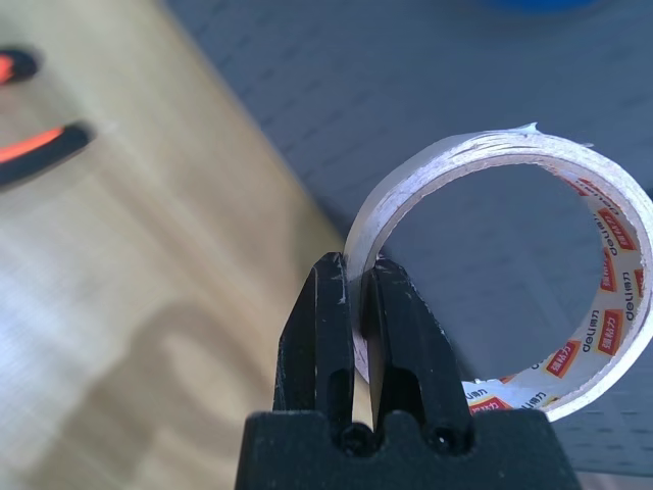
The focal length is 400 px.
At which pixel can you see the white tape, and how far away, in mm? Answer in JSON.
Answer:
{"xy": [510, 265], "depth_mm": 280}

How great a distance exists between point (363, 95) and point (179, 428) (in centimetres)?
21.5

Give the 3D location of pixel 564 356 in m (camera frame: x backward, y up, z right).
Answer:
(-0.142, -0.040, 0.086)

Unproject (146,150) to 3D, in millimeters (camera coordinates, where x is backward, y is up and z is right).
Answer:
(-234, 54, -102)

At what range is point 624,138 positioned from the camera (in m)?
0.21

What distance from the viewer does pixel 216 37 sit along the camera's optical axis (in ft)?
0.89

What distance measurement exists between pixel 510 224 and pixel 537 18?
121mm

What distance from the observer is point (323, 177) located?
0.987 feet

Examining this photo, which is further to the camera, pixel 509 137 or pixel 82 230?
pixel 82 230

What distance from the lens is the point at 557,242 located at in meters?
0.26

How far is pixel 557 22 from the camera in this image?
0.608ft

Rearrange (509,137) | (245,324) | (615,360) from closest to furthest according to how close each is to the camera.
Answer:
(509,137) < (615,360) < (245,324)

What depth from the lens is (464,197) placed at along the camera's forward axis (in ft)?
0.87

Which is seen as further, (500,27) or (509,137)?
(500,27)

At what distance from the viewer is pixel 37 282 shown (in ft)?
0.58

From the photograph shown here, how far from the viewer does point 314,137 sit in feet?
0.93

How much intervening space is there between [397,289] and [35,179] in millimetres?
182

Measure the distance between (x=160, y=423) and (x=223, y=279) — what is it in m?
0.09
